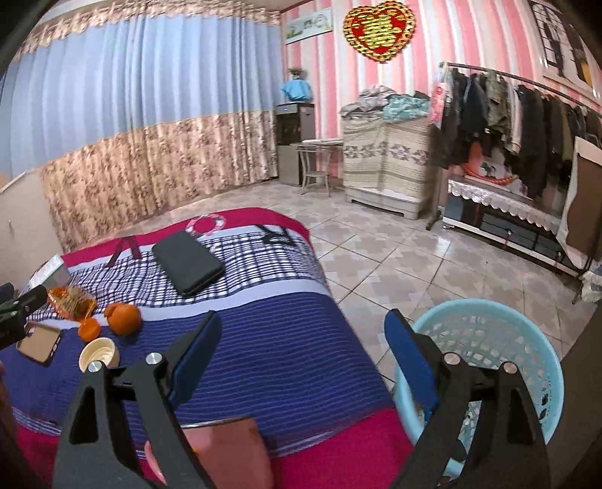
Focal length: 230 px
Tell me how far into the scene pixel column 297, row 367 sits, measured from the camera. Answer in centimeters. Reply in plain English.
In camera coordinates, pixel column 297, row 367 has a depth of 20.1 centimeters.

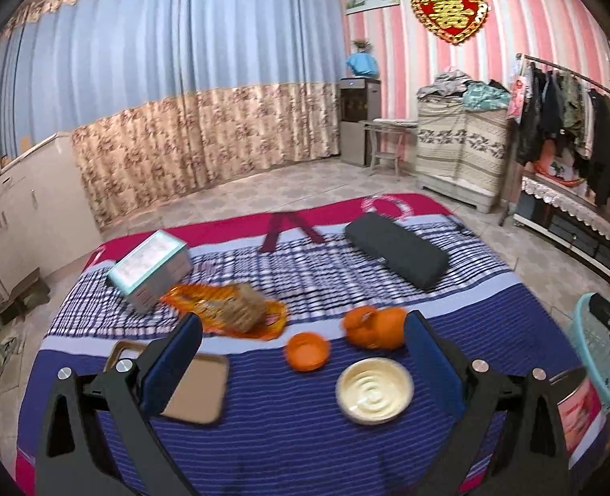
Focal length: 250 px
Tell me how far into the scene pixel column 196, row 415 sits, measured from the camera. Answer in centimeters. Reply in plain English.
In camera coordinates, pixel column 196, row 415 has a depth of 16.6 centimeters.

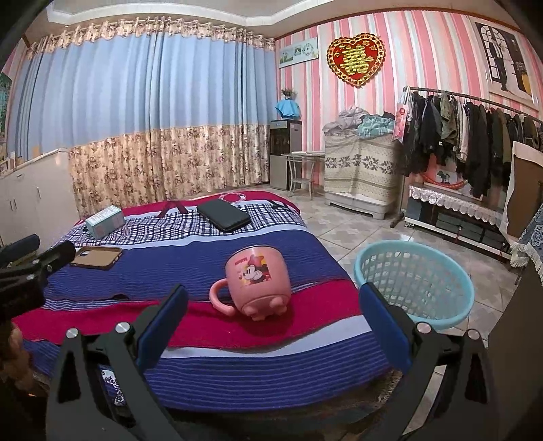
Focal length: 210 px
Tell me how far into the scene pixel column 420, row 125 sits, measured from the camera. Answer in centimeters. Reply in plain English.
In camera coordinates, pixel column 420, row 125 has a depth of 127.8 centimeters.

